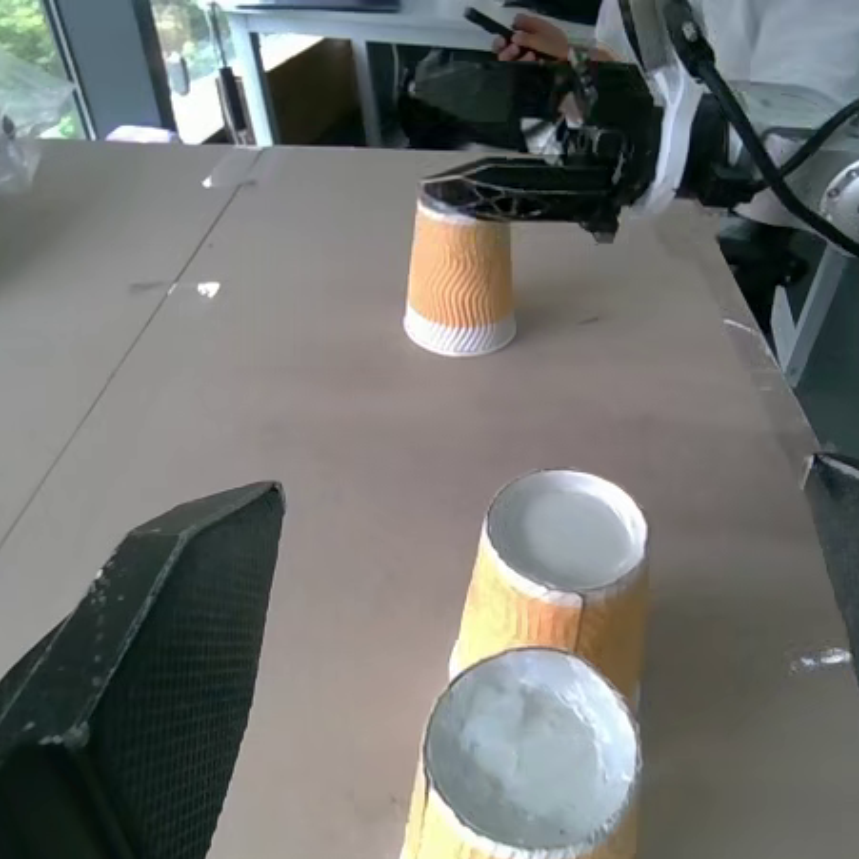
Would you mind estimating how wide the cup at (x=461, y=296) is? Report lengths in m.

about 0.057 m

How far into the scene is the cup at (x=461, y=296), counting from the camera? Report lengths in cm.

about 42.1 cm

